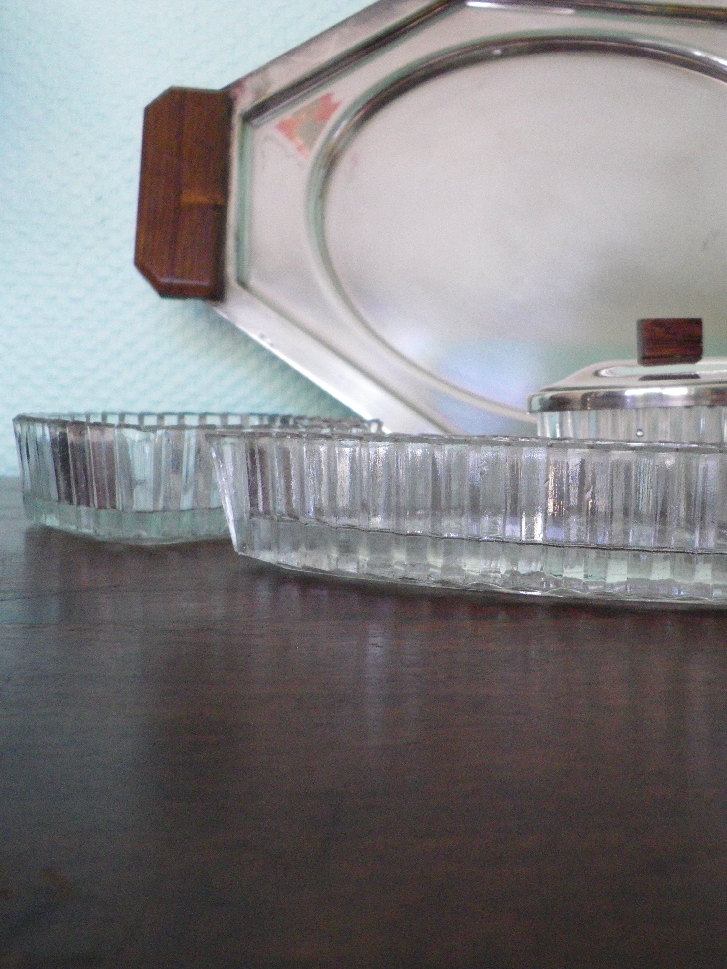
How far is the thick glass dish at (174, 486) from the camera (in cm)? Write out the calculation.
Opposite edges: (15, 431), (379, 431)
Real size ≈ 13.9 cm
Size in the image = 379 − 15 = 364 px
Focal length ≈ 1040 px
Depth = focal length × real size ÷ size in the image = 1040 × 13.9 ÷ 364 = 39.7 cm
